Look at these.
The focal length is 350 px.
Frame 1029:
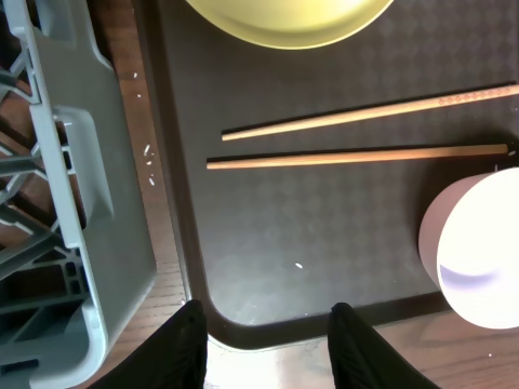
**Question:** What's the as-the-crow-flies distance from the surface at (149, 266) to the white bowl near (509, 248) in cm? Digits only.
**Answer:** 29.1

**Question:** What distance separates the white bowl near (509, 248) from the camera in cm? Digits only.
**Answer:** 28.7

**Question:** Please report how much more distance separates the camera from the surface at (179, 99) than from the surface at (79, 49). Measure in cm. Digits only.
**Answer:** 5.7

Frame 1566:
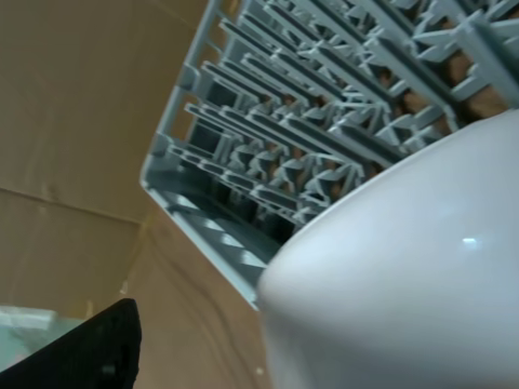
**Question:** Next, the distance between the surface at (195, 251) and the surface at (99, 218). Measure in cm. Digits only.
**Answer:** 26.2

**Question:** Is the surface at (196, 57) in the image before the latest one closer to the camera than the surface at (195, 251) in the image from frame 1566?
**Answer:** Yes.

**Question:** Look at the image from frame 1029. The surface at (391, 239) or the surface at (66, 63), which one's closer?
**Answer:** surface at (66, 63)

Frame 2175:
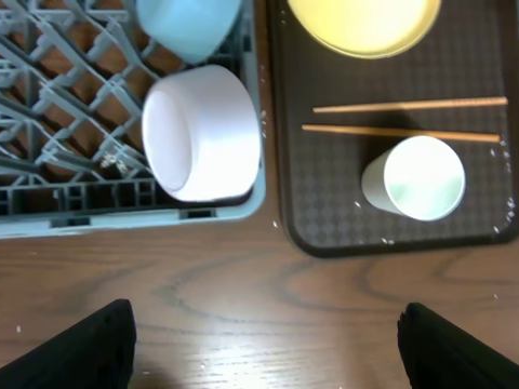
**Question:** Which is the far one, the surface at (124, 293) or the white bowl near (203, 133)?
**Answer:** surface at (124, 293)

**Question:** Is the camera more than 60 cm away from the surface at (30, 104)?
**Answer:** No.

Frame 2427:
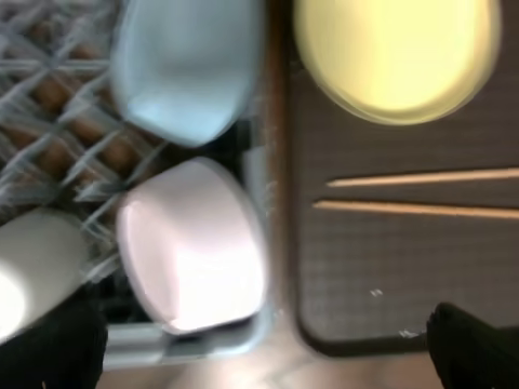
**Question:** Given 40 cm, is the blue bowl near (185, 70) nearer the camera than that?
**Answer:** Yes.

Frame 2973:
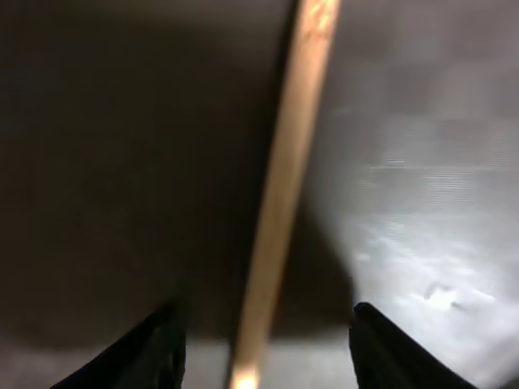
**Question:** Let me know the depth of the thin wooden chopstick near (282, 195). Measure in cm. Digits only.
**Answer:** 8.7

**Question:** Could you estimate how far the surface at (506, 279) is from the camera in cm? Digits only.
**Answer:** 9.4

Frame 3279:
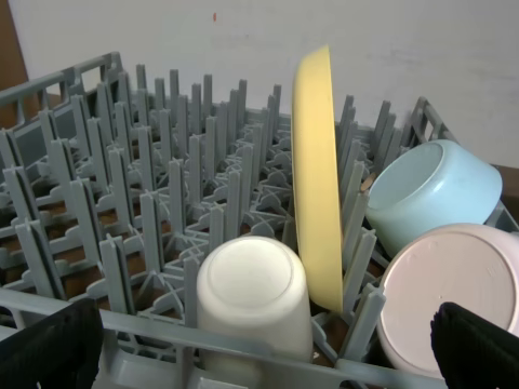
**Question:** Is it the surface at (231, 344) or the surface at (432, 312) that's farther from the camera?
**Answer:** surface at (432, 312)

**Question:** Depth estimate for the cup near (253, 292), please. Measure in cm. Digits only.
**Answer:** 17.1

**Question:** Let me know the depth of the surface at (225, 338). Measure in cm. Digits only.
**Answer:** 15.4

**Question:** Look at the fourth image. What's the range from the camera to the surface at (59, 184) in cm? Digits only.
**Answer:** 29.7

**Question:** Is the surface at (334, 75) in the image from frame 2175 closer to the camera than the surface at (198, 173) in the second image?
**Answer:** Yes.

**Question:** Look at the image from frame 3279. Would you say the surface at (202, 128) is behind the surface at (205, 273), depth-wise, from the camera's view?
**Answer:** Yes.

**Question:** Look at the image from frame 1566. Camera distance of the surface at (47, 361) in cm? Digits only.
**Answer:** 6.2

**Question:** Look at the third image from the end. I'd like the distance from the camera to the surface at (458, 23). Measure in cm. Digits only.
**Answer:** 33.0

